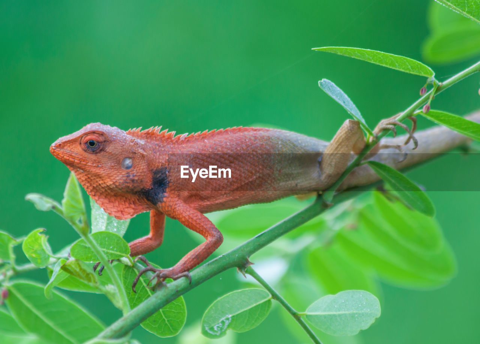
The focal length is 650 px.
### How long is it, the green leaf seen at (381, 59), in inches?
1.5 in, roughly.

### Measure how far the lizard seen at (182, 199) and the green leaf seen at (381, 59) are from each other. [inches]
~3.7 in

